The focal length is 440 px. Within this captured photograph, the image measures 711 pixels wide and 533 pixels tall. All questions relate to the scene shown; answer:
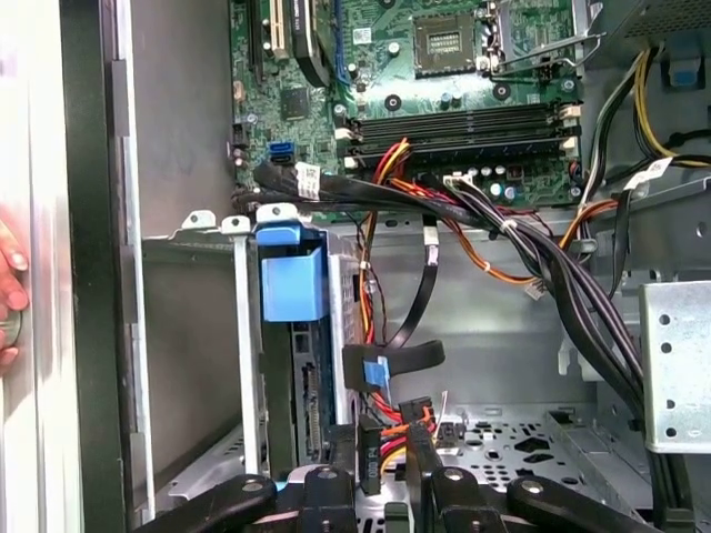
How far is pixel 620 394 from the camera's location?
18.8cm

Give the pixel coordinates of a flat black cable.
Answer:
(404, 359)

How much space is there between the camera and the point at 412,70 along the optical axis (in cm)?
30.9

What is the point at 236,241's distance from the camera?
18.5 cm

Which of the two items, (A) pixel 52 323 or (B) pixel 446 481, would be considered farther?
(A) pixel 52 323

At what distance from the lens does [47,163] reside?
37.4 cm

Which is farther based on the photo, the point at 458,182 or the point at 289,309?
the point at 458,182

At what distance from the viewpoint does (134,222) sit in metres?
0.18

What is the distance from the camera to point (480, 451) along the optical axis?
0.27 m

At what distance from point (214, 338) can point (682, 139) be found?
0.34 metres

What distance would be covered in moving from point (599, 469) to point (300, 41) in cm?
27.6

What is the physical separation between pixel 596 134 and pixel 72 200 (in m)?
0.30

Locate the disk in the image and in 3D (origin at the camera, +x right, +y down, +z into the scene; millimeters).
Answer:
(291,278), at (-25, 3, 179)

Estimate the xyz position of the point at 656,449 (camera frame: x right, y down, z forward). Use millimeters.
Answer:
(108, 64, 156)

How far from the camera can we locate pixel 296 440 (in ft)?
0.60

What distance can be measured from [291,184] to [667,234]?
0.19 metres

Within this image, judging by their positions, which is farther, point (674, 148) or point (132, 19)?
point (674, 148)

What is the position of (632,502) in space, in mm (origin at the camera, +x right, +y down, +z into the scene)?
(127, 105, 198)

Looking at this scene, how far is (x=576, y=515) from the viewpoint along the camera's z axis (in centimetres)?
9.6
